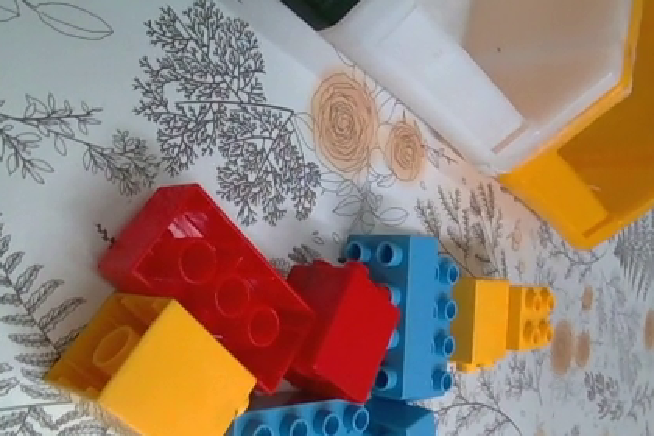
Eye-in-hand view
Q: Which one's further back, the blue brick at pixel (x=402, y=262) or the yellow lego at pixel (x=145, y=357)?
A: the blue brick
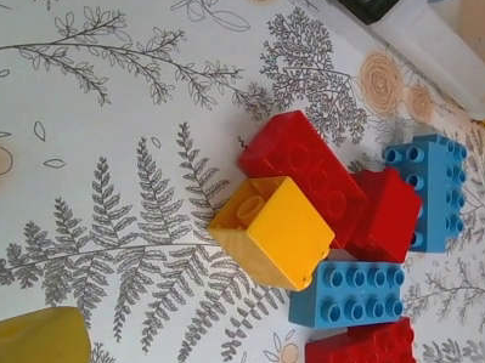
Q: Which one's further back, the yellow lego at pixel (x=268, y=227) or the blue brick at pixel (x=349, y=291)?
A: the blue brick
